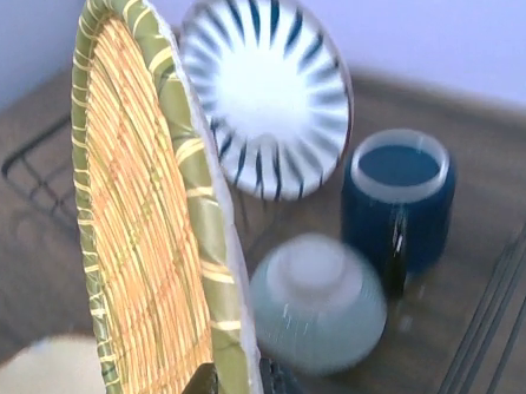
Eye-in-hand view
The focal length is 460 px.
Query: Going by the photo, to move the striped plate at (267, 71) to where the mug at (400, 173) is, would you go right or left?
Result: right
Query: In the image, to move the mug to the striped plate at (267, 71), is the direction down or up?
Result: up
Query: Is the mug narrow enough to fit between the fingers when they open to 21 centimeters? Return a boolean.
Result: true
